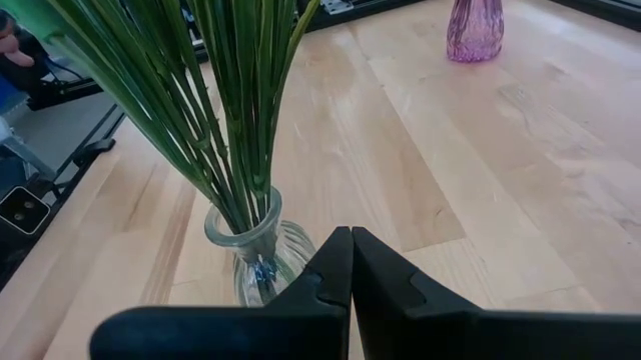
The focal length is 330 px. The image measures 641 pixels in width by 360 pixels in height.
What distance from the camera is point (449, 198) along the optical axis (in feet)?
0.874

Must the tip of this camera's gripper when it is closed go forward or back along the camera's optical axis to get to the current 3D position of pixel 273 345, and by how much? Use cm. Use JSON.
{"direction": "back", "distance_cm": 7.5}

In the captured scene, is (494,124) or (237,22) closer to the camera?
(237,22)

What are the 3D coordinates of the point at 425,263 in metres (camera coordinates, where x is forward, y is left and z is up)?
(0.229, -0.073, -0.058)

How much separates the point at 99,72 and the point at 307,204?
0.216 meters

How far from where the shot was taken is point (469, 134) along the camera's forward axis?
31.8 centimetres

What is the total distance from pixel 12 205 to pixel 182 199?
178mm

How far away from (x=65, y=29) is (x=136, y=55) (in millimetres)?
18

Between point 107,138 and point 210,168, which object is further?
point 107,138

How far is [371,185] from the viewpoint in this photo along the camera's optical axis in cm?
29.8

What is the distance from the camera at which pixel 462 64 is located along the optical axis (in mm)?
423

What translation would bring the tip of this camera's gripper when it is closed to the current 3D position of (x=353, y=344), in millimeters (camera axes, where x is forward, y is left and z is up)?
(90, -8, -83)

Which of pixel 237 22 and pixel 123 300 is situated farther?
pixel 123 300

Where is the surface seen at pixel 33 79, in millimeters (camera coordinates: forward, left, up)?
(675, 614, 217)

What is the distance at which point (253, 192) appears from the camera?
0.134 m

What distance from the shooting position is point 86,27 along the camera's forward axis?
0.090m

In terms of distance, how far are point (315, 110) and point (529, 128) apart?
242 mm

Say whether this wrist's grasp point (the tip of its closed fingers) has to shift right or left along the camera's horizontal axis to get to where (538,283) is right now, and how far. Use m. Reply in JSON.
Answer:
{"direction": "right", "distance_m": 0.125}

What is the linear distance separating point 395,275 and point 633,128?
0.333 m

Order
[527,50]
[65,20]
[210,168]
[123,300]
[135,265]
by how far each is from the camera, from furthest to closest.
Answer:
[527,50] → [135,265] → [123,300] → [210,168] → [65,20]

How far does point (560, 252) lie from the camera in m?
0.212

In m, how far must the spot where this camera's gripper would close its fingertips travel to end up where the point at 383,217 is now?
0.164

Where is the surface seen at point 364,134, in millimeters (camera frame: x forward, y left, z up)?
(360, -46, 53)

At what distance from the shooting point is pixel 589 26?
41.7 centimetres

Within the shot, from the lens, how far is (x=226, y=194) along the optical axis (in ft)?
0.439

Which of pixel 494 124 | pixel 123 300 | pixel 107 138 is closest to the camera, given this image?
pixel 123 300

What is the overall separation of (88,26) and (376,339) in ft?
0.373
